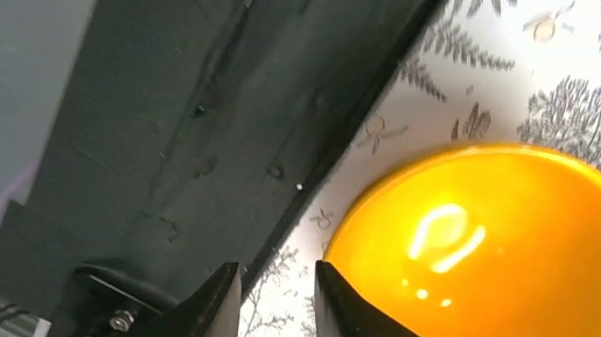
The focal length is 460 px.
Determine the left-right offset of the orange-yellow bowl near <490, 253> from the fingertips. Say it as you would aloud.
Ninety-one millimetres to the right.
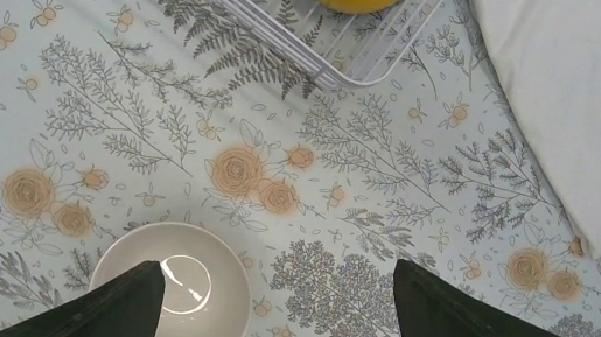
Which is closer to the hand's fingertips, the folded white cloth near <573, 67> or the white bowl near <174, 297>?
The white bowl.
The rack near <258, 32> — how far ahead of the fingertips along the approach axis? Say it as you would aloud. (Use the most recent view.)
Two hundred eighty millimetres.
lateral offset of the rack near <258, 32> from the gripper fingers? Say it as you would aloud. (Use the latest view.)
Nineteen millimetres to the left.
